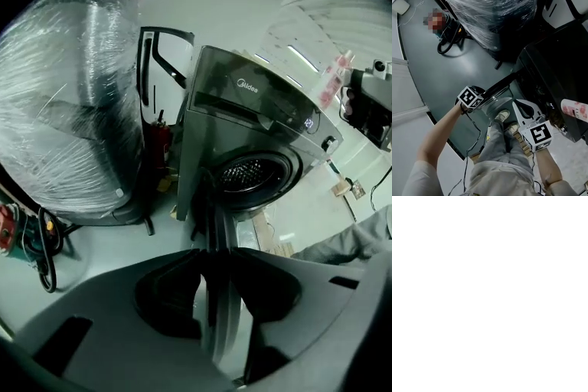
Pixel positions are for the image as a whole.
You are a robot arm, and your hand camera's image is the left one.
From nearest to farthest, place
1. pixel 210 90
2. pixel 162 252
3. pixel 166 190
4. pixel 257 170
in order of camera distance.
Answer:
1. pixel 210 90
2. pixel 257 170
3. pixel 162 252
4. pixel 166 190

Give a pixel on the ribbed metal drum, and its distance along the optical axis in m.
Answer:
(251,175), 0.586 m

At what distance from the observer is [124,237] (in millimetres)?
703

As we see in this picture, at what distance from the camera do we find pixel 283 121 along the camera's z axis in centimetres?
20.7

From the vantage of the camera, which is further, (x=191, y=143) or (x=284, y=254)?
(x=284, y=254)

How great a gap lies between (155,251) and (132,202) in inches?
13.46

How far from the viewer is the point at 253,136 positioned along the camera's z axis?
0.257 meters

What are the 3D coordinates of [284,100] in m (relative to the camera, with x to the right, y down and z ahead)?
(0.188, -0.215, 0.162)

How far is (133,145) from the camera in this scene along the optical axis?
1.708ft

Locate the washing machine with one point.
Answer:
[248,107]

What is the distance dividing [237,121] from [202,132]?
0.088 metres

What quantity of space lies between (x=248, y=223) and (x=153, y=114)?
4.396ft

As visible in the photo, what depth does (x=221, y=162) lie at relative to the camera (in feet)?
1.144

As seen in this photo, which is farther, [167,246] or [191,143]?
[167,246]

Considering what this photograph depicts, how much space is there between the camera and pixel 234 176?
1.960 ft

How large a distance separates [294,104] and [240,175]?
442mm

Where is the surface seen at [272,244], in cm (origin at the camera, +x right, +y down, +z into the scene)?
(74.4, 49.0, 93.9)

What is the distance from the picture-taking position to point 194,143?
0.947 feet

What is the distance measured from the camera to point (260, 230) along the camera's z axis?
976mm
